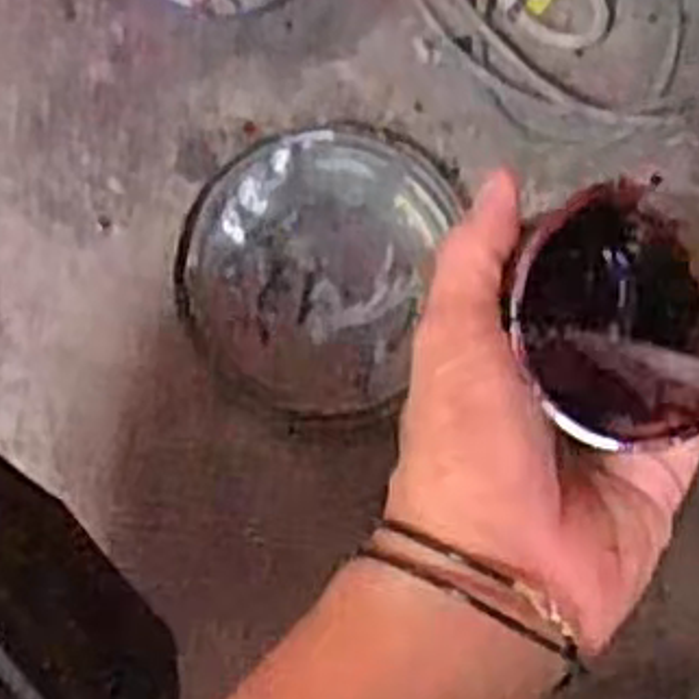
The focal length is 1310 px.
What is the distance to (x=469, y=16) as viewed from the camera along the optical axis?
690mm

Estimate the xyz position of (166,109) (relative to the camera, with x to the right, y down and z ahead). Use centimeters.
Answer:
(-9.5, -12.4, 67.0)

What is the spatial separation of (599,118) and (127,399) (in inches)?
11.23

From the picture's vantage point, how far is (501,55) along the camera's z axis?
690 mm

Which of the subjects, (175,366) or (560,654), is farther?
(175,366)

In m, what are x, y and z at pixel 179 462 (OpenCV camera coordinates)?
(-0.085, 0.056, 0.659)

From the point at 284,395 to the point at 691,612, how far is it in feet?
0.768

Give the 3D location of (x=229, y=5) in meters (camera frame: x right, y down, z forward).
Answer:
(-0.060, -0.173, 0.650)

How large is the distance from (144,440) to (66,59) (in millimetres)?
200

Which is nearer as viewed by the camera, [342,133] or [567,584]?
[567,584]

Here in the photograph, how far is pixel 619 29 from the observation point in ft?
2.281

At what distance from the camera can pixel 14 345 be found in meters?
0.661

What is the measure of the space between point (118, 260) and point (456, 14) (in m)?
0.220

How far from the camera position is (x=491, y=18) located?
2.265ft

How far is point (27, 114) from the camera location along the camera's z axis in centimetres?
66.4

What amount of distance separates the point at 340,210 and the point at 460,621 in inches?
14.26

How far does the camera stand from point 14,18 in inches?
26.08

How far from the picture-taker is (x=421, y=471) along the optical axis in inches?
14.41

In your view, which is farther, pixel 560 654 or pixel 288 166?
pixel 288 166

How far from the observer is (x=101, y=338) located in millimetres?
665

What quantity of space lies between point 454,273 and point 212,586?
307 mm
